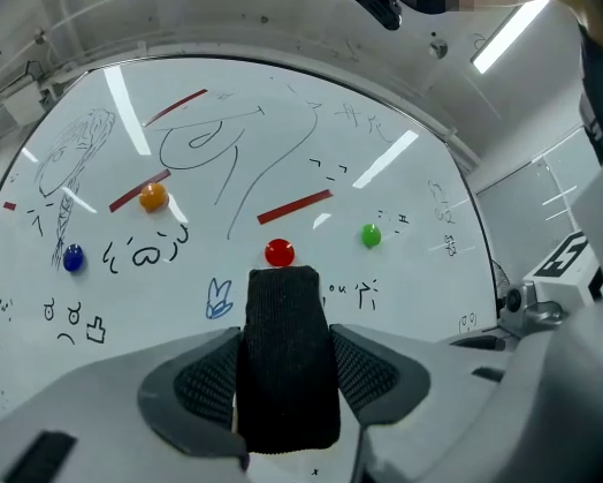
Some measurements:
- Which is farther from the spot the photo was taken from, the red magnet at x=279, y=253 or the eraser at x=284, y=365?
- The red magnet is the more distant one.
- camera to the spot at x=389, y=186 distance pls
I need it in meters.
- The depth is 0.28 meters.
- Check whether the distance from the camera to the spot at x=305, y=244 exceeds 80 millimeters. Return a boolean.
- True
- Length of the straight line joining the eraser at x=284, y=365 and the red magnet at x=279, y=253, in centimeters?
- Best guess: 10 centimeters.
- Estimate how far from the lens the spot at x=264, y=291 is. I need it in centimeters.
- 11 centimeters, roughly.
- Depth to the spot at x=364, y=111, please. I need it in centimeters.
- About 35 centimeters from the camera.
